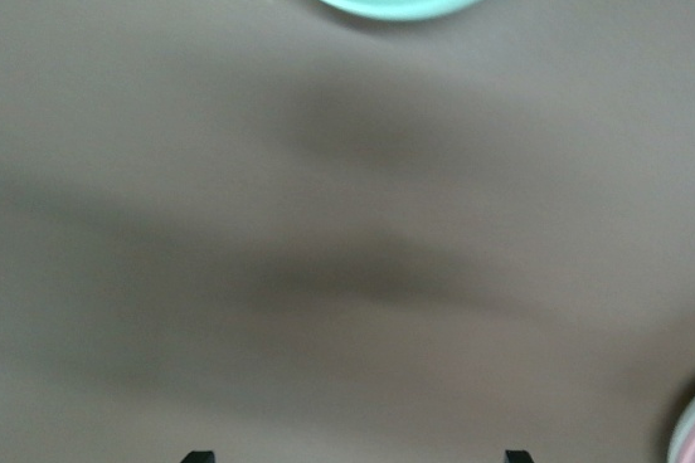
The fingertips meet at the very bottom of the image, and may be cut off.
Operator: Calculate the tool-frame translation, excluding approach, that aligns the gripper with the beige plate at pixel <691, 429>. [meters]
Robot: right: 0.212m, then down: 0.054m
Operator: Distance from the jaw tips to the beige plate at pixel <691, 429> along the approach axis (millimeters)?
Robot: 157mm
